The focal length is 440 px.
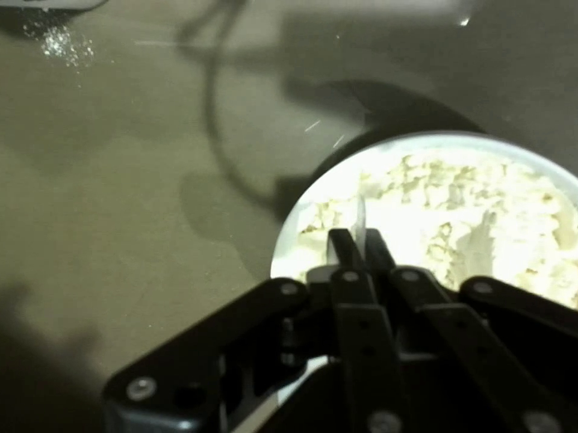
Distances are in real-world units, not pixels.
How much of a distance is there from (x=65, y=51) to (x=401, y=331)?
0.291 m

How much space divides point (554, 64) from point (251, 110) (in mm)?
165

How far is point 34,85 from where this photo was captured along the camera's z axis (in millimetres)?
313

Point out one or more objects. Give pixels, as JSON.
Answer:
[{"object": "thin handle", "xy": [362, 217]}]

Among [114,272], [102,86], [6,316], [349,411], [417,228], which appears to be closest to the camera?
[349,411]

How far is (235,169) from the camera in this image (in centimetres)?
29.2

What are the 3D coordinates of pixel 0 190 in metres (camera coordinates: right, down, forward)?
(-0.236, -0.021, 0.355)

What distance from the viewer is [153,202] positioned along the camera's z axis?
0.319m

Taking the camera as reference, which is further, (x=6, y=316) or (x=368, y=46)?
(x=6, y=316)

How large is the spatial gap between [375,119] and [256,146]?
0.076 m

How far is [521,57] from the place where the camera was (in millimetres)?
228

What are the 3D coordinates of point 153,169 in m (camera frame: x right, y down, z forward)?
(-0.096, -0.033, 0.309)

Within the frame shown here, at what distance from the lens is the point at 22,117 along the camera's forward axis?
1.065ft

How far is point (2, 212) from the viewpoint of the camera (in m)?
0.363

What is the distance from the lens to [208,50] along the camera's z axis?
0.885ft

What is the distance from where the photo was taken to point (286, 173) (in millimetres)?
283

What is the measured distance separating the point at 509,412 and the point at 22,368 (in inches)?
18.56
